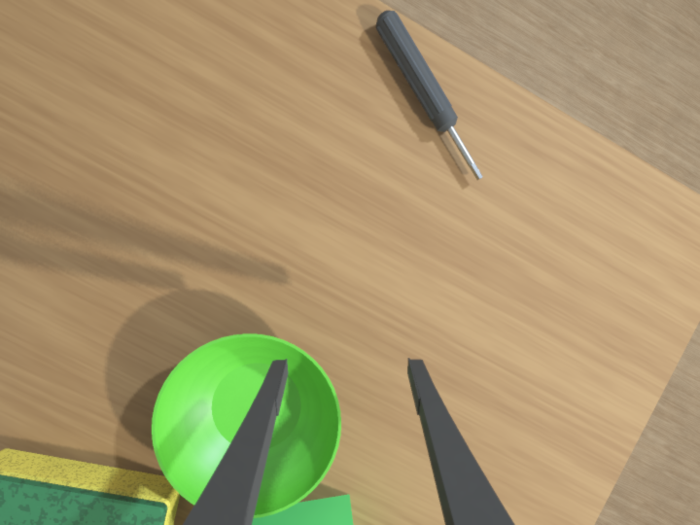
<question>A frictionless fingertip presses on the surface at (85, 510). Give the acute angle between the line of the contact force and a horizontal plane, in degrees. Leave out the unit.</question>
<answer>90</answer>
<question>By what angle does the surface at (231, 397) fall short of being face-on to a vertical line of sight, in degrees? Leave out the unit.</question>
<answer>0</answer>
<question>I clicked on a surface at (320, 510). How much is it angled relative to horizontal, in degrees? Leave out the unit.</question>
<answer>90</answer>
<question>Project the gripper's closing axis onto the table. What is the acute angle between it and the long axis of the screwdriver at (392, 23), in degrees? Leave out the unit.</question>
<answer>58</answer>
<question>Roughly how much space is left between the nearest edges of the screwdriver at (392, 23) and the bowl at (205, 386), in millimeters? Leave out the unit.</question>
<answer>143</answer>
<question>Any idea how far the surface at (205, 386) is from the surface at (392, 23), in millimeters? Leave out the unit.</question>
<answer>235</answer>
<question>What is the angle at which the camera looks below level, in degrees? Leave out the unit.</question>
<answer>85</answer>
